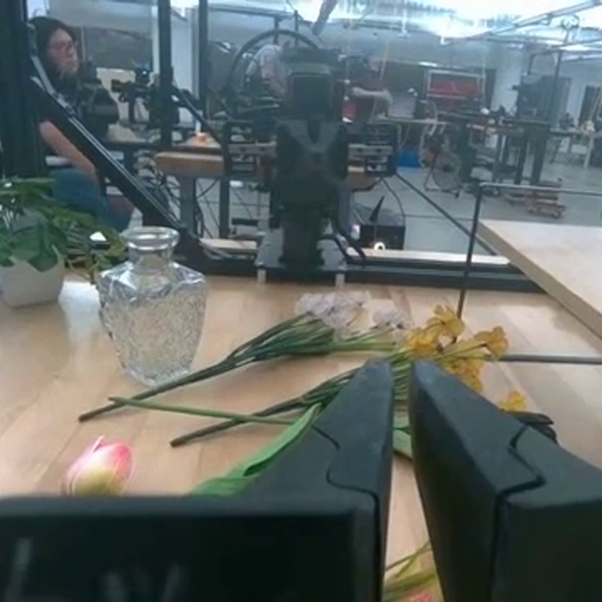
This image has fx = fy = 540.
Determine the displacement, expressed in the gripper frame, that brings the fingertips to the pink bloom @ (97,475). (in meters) 0.156 meters left, 0.148 meters down and 0.157 meters forward.
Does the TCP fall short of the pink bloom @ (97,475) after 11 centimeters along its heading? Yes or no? yes
